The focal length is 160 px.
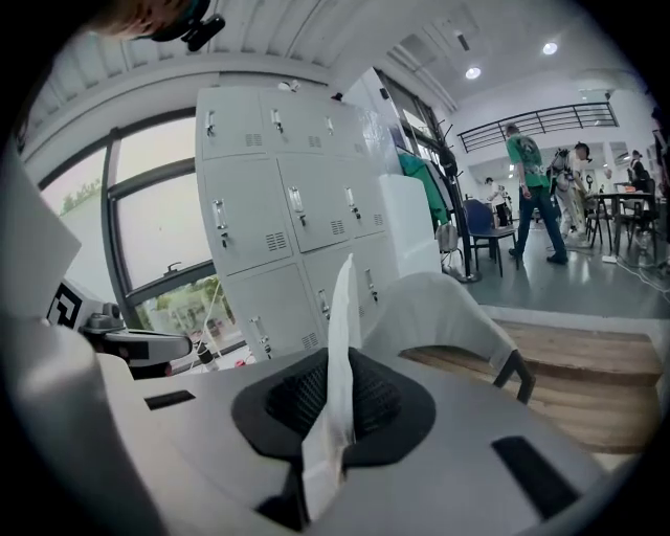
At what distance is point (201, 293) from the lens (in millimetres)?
975

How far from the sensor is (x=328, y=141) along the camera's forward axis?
2.288 ft

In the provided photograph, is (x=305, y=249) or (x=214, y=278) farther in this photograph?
(x=214, y=278)

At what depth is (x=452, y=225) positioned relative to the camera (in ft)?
6.513

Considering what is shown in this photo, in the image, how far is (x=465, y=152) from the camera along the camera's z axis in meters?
3.756

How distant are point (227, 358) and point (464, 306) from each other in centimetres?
150.1

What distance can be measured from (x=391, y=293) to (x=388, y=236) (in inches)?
19.63

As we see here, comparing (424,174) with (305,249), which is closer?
(305,249)

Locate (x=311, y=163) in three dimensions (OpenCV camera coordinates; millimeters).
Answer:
(-126, -486, 653)

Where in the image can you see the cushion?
[341,304]

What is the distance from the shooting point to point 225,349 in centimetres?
103.6

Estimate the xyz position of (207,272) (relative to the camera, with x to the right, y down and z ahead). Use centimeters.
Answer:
(-96.7, 3.1, 97.9)

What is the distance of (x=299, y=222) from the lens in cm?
63.7

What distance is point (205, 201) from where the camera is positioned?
17.28 inches

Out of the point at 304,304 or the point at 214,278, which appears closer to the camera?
the point at 304,304

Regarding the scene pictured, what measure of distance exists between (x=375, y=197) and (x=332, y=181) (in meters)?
0.295

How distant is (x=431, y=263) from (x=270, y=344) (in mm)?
1181

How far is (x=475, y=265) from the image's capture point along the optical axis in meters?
1.540
